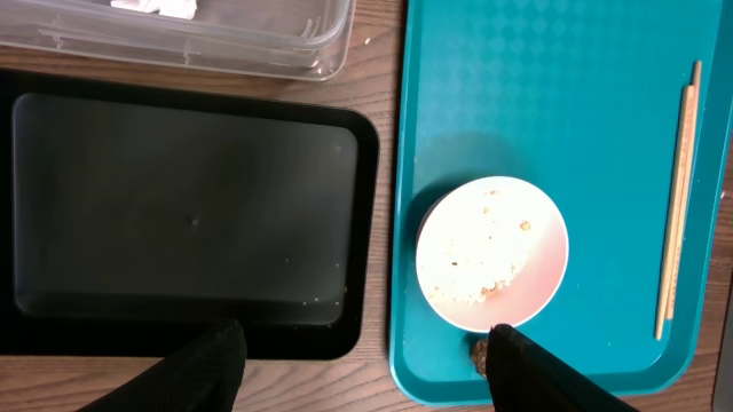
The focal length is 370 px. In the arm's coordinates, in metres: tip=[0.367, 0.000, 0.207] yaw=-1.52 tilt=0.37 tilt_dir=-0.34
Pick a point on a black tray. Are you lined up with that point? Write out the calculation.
Black tray: pixel (189, 222)
Where the gripper would land: (328, 219)
Error right in the image ≈ -0.107 m
Error up in the image ≈ -0.002 m
Image right, in the arm's axes = (cos(yaw), sin(yaw)) = (cos(-1.52), sin(-1.52)) = (0.051, -0.999)
Image up, in the arm's axes = (-sin(yaw), cos(yaw)) = (0.999, 0.051)
Move = error right × image right + error up × image up = -0.107 × (0.051, -0.999) + (-0.002) × (0.999, 0.051) = (-0.007, 0.107) m
Target = tip + move = (0.367, 0.000) + (-0.007, 0.107) = (0.360, 0.107) m
Distance to move = √((-0.007)² + 0.107²) = 0.107 m
Lined up (within 0.02 m)? 0.107 ≥ 0.02, so no
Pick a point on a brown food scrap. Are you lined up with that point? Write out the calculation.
Brown food scrap: pixel (477, 354)
Where the gripper would land: (328, 219)
Error right in the image ≈ 0.127 m
Error up in the image ≈ -0.117 m
Image right, in the arm's axes = (cos(yaw), sin(yaw)) = (cos(-1.52), sin(-1.52)) = (0.051, -0.999)
Image up, in the arm's axes = (-sin(yaw), cos(yaw)) = (0.999, 0.051)
Move = error right × image right + error up × image up = 0.127 × (0.051, -0.999) + (-0.117) × (0.999, 0.051) = (-0.110, -0.133) m
Target = tip + move = (0.367, 0.000) + (-0.110, -0.133) = (0.257, -0.133) m
Distance to move = √((-0.110)² + (-0.133)²) = 0.173 m
Lined up (within 0.02 m)? 0.173 ≥ 0.02, so no
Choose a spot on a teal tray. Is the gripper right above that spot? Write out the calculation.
Teal tray: pixel (545, 79)
Where the gripper would land: (328, 219)
Error right in the image ≈ 0.183 m
Error up in the image ≈ 0.119 m
Image right, in the arm's axes = (cos(yaw), sin(yaw)) = (cos(-1.52), sin(-1.52)) = (0.051, -0.999)
Image up, in the arm's axes = (-sin(yaw), cos(yaw)) = (0.999, 0.051)
Move = error right × image right + error up × image up = 0.183 × (0.051, -0.999) + 0.119 × (0.999, 0.051) = (0.128, -0.177) m
Target = tip + move = (0.367, 0.000) + (0.128, -0.177) = (0.495, -0.177) m
Distance to move = √(0.128² + (-0.177)²) = 0.218 m
Lined up (within 0.02 m)? 0.218 ≥ 0.02, so no
